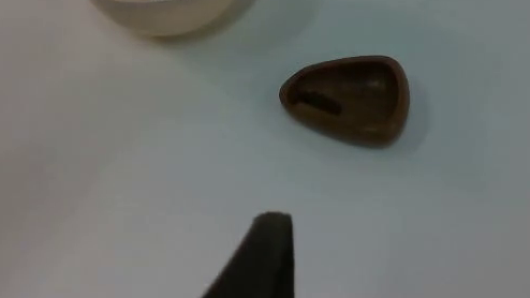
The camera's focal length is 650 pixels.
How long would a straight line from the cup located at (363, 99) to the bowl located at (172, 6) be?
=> 158 mm.
